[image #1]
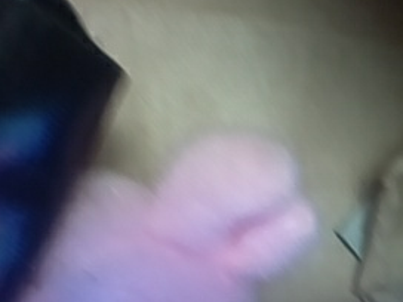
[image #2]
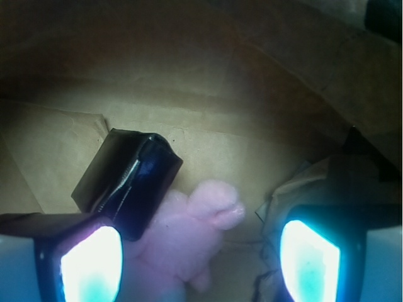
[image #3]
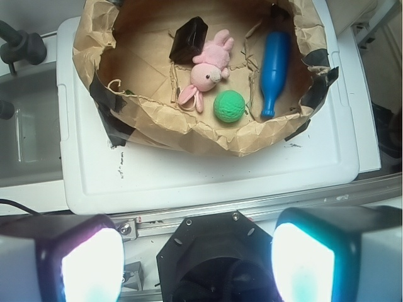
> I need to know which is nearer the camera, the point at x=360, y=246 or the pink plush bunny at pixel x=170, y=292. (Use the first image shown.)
Pretty sure it's the pink plush bunny at pixel x=170, y=292.
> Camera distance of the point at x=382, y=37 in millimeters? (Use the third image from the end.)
Approximately 110 mm.
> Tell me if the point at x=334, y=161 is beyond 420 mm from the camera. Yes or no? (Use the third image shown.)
no
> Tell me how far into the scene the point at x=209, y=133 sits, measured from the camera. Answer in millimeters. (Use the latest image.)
The depth is 168 mm.
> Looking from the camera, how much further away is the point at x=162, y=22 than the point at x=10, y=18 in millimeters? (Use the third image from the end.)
The point at x=162, y=22 sits 41 mm further back.
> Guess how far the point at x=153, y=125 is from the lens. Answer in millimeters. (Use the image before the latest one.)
That's 128 mm.
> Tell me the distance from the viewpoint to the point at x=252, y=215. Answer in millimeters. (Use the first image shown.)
Maybe 77 mm.
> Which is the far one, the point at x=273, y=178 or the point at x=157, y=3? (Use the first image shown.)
The point at x=157, y=3 is the more distant one.
